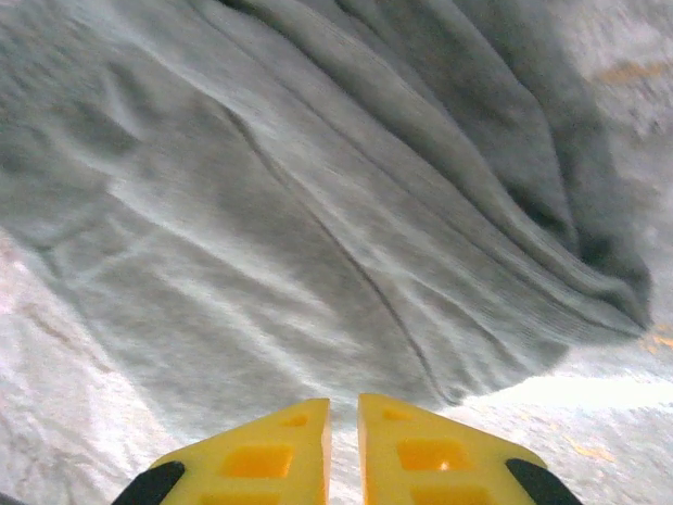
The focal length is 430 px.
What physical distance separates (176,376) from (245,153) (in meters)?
0.106

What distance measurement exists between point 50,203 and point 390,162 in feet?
0.558

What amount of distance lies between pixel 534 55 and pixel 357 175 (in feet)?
0.228

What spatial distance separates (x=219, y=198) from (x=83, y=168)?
0.304 feet

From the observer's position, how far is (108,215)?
191 mm

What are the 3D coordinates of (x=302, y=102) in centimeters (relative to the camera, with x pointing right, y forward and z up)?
(-0.9, 11.7, 4.1)

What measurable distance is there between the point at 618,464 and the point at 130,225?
0.210m

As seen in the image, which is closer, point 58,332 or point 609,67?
point 609,67

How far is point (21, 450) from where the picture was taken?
434mm

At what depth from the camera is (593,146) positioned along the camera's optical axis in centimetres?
12.6

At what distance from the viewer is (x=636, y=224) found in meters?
0.124

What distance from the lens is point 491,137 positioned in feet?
0.423

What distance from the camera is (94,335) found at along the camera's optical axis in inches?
7.97

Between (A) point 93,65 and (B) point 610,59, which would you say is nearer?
(B) point 610,59

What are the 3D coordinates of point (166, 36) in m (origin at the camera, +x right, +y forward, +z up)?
(-0.051, 0.128, 0.065)

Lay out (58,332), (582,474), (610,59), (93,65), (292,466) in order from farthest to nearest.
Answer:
1. (58,332)
2. (93,65)
3. (582,474)
4. (610,59)
5. (292,466)

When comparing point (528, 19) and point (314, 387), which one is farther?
point (314, 387)

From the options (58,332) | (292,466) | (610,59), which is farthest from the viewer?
(58,332)

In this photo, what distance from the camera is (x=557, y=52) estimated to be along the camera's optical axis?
12.6cm

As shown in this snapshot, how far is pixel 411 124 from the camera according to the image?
0.369ft

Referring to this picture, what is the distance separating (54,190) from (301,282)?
13.7 cm

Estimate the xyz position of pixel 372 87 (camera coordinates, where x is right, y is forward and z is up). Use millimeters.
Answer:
(10, 114, 44)

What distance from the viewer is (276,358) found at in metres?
0.160
